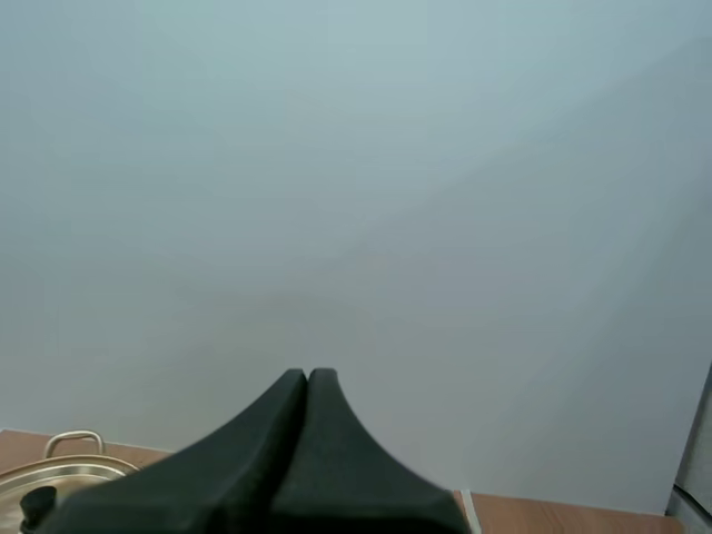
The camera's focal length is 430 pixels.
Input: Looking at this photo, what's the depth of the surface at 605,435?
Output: 0.528 m
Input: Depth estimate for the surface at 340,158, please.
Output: 0.467 m
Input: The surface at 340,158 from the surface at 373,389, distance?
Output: 0.277 m
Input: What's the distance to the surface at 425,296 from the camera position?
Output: 0.498 m
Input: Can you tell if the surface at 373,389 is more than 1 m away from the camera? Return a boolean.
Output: False
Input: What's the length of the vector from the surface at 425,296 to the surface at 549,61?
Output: 0.277 m
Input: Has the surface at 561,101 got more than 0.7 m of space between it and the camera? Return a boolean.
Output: False
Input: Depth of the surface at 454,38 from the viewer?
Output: 0.433 m
